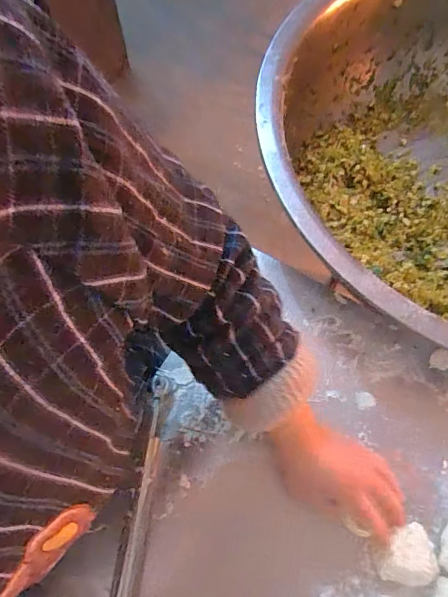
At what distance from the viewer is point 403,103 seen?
0.810m

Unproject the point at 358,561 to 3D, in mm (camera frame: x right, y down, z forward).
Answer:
(144, 279, 420)

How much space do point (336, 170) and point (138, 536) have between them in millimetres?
589

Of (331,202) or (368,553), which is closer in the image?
(368,553)

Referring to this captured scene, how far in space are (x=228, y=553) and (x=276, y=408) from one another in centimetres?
20.3

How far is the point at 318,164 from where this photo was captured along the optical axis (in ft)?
2.301

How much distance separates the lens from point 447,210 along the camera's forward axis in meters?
0.712

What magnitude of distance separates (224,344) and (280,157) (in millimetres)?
300

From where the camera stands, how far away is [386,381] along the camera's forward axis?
496 mm

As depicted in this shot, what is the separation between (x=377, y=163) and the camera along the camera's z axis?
718mm

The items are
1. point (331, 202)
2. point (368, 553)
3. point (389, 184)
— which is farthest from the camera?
point (389, 184)

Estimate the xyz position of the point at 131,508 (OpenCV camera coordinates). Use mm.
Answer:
(-93, 221, 437)

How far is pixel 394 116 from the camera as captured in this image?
805 millimetres

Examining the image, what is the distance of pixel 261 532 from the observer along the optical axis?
45.6 cm

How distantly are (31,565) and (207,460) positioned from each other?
0.825 ft

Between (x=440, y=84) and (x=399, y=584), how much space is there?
0.859 m

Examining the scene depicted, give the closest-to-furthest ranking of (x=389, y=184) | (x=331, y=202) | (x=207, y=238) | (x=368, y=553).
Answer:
(x=207, y=238)
(x=368, y=553)
(x=331, y=202)
(x=389, y=184)

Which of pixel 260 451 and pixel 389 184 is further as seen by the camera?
pixel 389 184

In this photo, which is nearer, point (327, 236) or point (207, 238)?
point (207, 238)

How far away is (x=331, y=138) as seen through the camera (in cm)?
72.6

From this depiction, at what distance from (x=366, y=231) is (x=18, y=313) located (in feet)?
1.791

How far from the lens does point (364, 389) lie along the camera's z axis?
0.494m

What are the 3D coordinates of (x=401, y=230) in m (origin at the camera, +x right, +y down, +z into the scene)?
(0.305, -0.112, 0.708)
